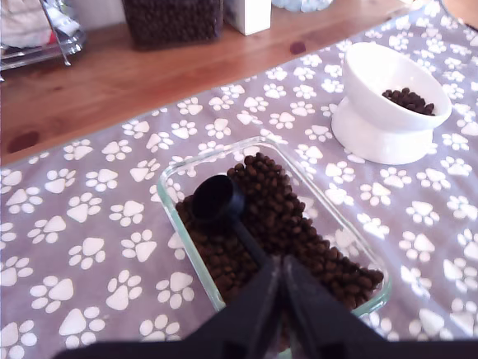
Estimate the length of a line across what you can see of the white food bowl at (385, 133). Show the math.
Actual size ≈ 14.3 cm
Edge pixels: (361, 156), (410, 59)
Size in the image = sqrt((410 - 361)^2 + (156 - 59)^2) = 109 px
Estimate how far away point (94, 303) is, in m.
0.310
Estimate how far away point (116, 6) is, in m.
0.668
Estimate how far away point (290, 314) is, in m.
0.111
